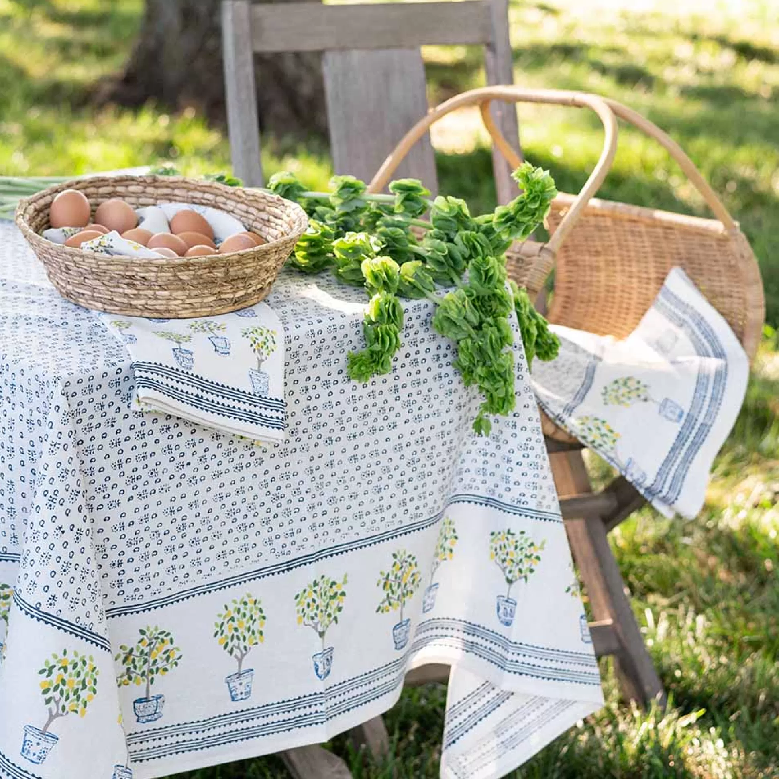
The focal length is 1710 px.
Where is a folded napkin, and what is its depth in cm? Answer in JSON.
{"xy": [653, 394], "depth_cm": 225.9}
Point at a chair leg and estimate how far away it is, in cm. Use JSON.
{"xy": [606, 584], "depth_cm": 236.3}
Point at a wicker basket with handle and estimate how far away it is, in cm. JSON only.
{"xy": [617, 236], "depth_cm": 247.4}
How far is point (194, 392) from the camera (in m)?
1.72
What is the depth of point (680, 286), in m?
2.39
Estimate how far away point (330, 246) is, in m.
1.96
